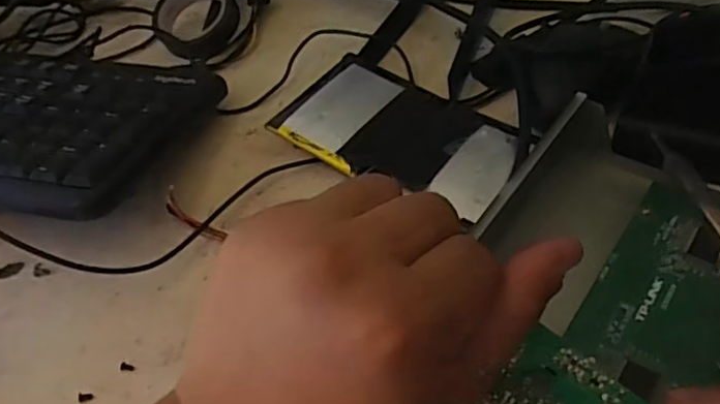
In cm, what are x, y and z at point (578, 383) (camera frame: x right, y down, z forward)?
(7.3, 6.1, 21.3)

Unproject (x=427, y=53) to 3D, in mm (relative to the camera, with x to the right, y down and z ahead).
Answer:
(48, -105, 450)

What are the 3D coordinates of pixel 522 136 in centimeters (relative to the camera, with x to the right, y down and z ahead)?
(9.1, -3.6, 35.4)

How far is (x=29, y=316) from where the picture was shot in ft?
1.09

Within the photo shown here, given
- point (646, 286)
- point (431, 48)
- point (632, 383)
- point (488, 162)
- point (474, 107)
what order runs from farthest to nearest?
1. point (431, 48)
2. point (474, 107)
3. point (488, 162)
4. point (646, 286)
5. point (632, 383)

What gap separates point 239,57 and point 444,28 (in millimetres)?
148

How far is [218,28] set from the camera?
461mm

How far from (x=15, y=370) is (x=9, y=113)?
147 millimetres

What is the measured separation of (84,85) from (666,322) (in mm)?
350

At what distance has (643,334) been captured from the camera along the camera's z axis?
0.924 ft

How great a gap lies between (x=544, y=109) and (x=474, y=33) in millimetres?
93

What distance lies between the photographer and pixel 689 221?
1.036 ft

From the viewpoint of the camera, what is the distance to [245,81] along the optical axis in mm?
439

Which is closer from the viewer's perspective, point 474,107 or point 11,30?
point 474,107

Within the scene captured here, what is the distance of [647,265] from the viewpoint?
0.30 metres

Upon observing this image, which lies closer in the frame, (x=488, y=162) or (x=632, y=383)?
(x=632, y=383)

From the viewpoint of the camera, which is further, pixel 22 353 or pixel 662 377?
pixel 22 353

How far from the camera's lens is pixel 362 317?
5.86 inches

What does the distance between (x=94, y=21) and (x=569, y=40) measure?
14.05 inches

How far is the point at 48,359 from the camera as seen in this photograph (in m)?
0.32

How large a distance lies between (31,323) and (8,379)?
3.1cm

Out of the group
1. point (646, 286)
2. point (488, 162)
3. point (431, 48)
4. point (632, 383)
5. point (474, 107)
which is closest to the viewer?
point (632, 383)

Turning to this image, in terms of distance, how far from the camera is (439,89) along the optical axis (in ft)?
1.36
